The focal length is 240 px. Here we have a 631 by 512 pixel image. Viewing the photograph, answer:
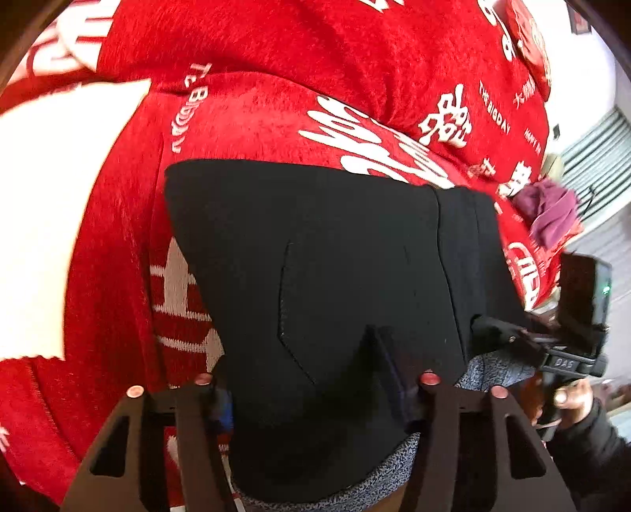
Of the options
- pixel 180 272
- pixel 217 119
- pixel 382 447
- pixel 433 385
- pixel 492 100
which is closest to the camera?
pixel 433 385

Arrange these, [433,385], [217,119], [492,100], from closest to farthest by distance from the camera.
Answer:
[433,385] → [217,119] → [492,100]

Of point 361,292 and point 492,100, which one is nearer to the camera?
point 361,292

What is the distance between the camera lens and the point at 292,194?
5.74 inches

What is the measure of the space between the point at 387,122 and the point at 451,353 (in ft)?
1.654

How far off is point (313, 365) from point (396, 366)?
0.149 feet

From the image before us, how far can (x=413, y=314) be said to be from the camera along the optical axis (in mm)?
148

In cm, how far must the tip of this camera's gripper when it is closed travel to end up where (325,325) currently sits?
0.8

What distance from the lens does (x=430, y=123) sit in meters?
0.461

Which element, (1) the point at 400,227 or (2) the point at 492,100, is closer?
(1) the point at 400,227

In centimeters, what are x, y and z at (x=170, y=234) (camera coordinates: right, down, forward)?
(-10.7, -2.4, 15.4)

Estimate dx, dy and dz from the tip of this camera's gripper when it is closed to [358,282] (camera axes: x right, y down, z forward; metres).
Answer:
(0.024, -0.026, 0.010)

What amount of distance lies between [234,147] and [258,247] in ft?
0.516

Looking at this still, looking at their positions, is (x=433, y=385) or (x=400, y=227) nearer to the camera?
(x=433, y=385)

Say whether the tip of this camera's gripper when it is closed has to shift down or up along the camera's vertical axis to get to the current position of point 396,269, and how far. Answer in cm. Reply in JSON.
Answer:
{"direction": "up", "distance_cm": 3.4}

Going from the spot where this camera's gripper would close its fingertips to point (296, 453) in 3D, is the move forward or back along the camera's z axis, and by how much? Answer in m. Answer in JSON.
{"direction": "back", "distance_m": 0.033}

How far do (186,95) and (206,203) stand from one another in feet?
1.055

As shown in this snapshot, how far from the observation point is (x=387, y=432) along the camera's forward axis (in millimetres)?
111

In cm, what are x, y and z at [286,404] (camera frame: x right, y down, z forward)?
(-1.5, 6.7, 10.6)

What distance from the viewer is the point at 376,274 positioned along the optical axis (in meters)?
0.147

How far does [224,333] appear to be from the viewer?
11.0 centimetres

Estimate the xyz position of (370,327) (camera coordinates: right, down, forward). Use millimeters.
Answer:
(30, 34, 133)

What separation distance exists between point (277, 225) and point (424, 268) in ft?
0.351

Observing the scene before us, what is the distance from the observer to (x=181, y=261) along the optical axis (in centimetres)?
14.8

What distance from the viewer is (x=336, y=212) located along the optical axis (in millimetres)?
153

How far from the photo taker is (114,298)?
114mm

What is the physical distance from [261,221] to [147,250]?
0.294ft
